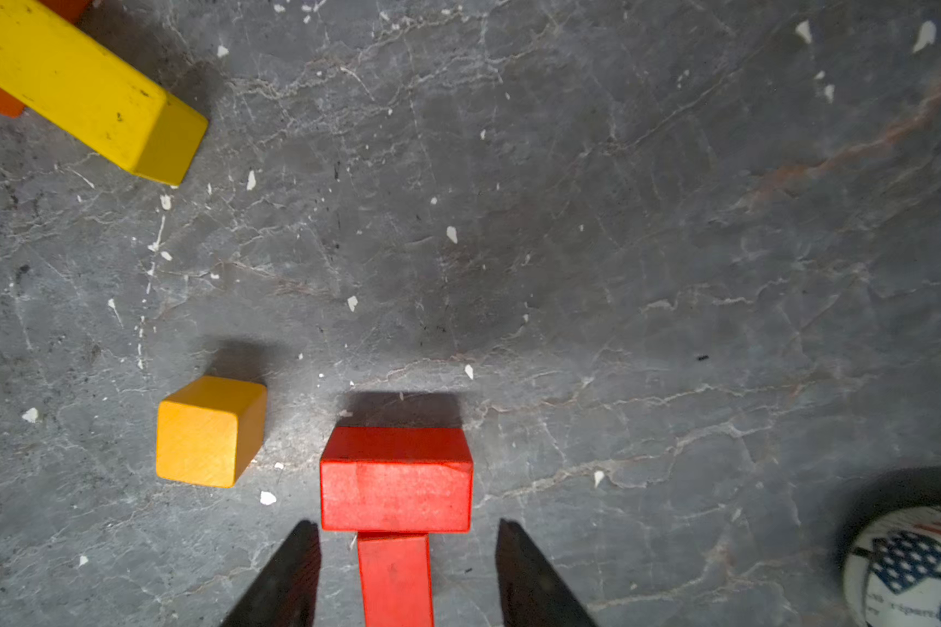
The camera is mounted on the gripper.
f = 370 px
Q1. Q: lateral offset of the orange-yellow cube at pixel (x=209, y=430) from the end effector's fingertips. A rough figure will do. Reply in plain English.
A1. My estimate is 78 mm left.

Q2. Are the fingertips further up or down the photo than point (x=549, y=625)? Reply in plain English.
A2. In the photo, the fingertips appear further up.

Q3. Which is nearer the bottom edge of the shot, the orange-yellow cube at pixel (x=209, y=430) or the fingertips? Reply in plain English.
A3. The fingertips are nearer the bottom of the shot than the orange-yellow cube at pixel (x=209, y=430).

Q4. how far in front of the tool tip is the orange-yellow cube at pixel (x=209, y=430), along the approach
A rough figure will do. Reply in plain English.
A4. That'd be 43 mm.

